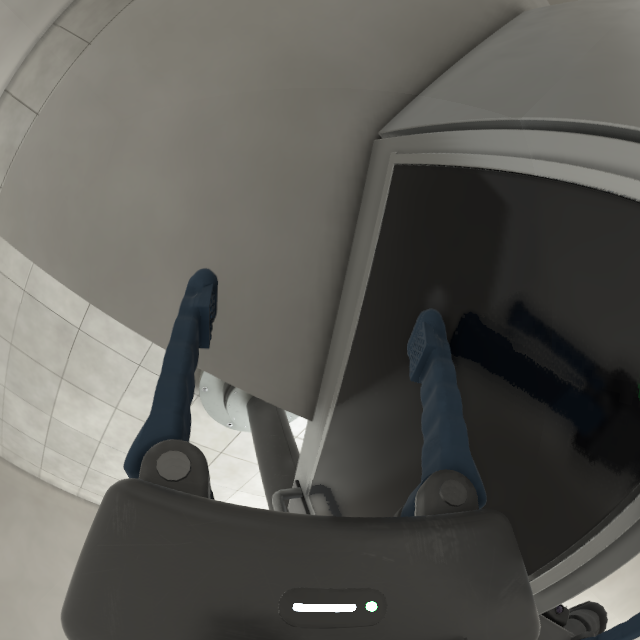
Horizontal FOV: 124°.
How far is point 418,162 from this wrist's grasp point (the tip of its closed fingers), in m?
0.145

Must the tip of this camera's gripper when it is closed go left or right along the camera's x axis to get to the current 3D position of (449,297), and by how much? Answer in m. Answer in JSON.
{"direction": "right", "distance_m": 0.086}

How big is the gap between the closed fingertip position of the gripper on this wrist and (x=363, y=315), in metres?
0.120

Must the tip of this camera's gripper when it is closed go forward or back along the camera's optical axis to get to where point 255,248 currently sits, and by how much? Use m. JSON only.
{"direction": "forward", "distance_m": 0.112}

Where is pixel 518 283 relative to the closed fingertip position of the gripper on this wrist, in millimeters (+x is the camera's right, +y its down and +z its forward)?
(105, -14, -47)

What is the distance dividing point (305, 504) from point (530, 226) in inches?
20.06

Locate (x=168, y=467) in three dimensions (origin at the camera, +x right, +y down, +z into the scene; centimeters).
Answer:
(-3.8, 3.7, 6.0)

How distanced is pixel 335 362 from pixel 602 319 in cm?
29.5

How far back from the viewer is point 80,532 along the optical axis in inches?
42.09

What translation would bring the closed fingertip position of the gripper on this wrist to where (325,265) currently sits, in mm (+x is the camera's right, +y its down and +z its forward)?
(7, -55, 145)

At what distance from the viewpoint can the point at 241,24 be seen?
6.83 inches

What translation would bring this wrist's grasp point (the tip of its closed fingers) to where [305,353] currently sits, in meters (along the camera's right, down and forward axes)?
(-0.017, 0.047, 0.190)

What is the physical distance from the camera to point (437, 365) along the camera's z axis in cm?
13.1

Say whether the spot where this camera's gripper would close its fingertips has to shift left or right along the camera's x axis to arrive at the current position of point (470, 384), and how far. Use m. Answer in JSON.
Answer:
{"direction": "right", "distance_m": 0.092}

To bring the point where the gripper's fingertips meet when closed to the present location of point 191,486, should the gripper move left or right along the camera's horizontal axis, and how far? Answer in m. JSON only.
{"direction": "left", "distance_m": 0.029}

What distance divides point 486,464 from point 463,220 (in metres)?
0.150

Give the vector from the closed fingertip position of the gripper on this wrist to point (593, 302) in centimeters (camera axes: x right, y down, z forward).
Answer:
(12.1, -0.2, -8.7)

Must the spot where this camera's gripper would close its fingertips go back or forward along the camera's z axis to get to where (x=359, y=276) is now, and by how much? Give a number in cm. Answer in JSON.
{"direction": "forward", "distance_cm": 12.8}

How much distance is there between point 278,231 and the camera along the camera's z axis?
0.946 feet

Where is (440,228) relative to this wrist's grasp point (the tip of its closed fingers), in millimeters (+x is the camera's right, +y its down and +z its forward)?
(85, -58, 10)
